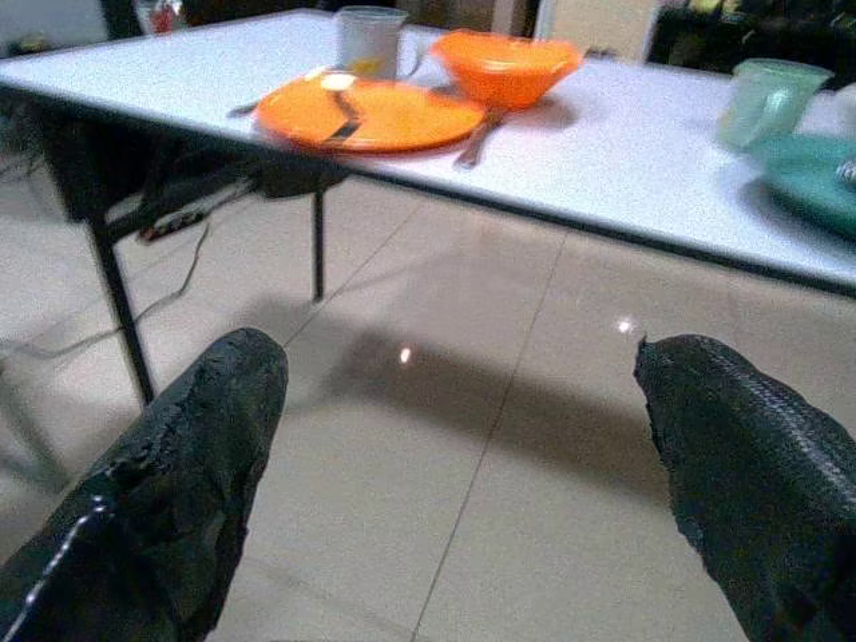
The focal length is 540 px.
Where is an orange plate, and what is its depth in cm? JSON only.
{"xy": [405, 117], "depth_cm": 56.6}
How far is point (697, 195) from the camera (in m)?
0.478
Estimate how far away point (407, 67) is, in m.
0.750
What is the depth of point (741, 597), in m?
0.072
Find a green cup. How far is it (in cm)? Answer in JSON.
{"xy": [773, 90], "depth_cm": 53.2}
